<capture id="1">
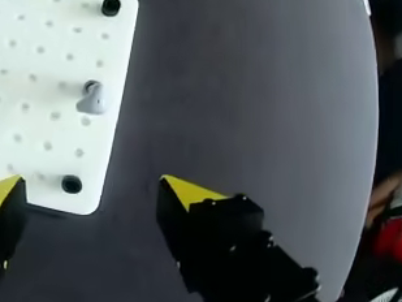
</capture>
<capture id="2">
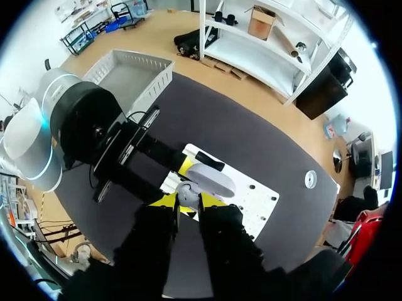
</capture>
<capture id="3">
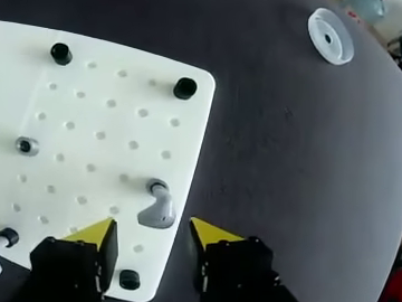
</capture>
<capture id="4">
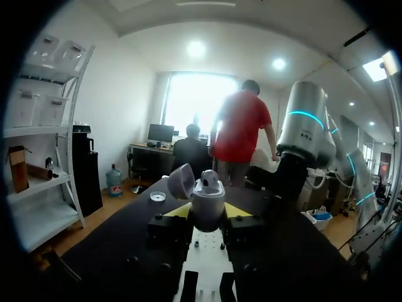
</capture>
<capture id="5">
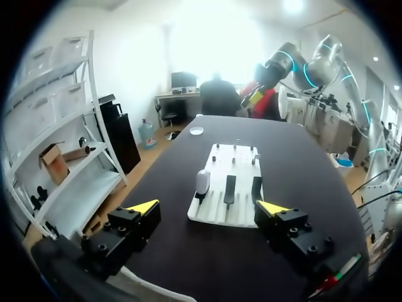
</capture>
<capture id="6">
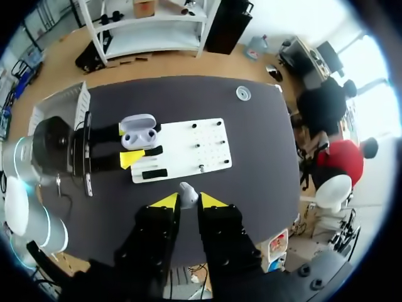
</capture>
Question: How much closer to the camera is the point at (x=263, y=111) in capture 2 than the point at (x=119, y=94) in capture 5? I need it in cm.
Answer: 29.1 cm

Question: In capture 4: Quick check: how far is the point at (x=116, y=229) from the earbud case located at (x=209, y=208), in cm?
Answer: 31.2 cm

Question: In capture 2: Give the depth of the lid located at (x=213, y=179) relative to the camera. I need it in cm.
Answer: 10.9 cm

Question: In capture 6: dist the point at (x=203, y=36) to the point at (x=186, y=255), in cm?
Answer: 166.9 cm

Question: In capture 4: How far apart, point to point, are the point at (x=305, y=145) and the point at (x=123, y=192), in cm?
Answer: 224.1 cm

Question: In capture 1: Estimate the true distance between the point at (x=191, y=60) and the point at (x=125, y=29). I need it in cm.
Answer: 5.6 cm

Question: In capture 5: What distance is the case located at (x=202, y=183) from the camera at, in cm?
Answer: 26.4 cm

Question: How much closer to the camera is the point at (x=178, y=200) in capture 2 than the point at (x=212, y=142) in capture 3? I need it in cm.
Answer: 4.8 cm

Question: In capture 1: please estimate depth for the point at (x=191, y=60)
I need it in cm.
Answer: 20.2 cm

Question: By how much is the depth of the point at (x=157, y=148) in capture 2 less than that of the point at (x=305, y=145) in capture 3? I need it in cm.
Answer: 4.4 cm

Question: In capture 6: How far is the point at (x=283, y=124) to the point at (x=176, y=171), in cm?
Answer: 48.4 cm

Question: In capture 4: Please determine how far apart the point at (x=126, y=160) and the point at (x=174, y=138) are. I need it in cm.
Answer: 108.8 cm

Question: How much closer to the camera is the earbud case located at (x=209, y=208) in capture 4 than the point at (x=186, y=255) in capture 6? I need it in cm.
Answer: 23.3 cm

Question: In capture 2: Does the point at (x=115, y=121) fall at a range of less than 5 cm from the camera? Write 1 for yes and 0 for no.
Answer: 0

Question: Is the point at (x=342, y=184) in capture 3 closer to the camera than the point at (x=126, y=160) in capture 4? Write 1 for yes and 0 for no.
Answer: 1

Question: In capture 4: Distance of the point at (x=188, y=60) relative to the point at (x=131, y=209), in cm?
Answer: 266.7 cm

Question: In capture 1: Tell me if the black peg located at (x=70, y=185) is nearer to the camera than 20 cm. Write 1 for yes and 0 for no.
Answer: 1

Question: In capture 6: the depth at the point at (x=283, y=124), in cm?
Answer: 48.0 cm

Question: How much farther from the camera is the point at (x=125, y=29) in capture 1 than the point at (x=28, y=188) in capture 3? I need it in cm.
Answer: 5.9 cm

